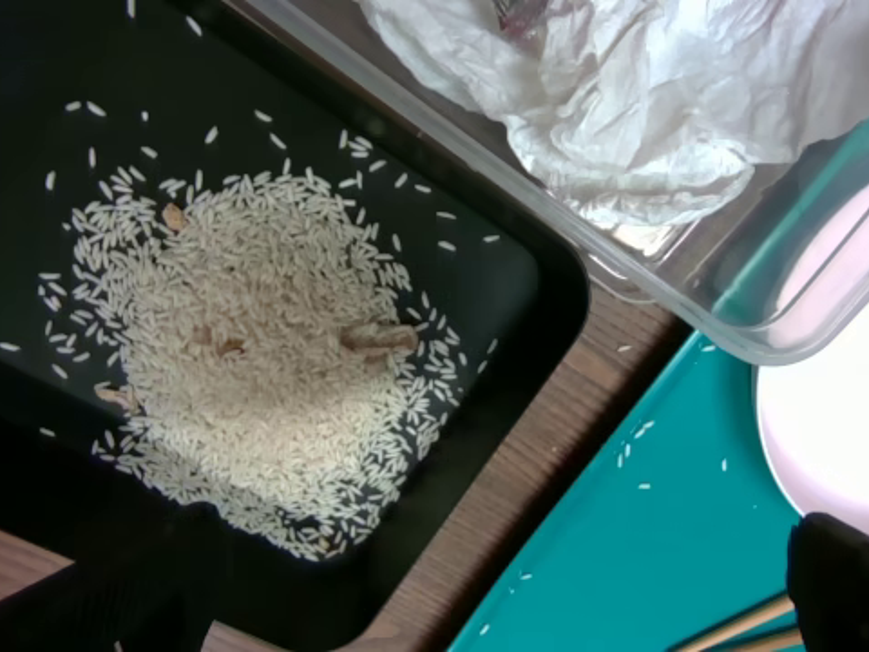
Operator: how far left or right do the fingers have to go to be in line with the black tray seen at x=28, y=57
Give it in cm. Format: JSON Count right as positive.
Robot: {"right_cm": -16.3}
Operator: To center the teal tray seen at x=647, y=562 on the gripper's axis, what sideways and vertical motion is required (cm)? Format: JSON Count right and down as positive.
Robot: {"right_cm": 6.6, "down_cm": 15.3}
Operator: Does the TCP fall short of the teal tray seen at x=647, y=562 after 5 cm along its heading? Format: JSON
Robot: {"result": true}
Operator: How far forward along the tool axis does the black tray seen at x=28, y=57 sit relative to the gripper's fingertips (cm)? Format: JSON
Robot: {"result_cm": 14.6}
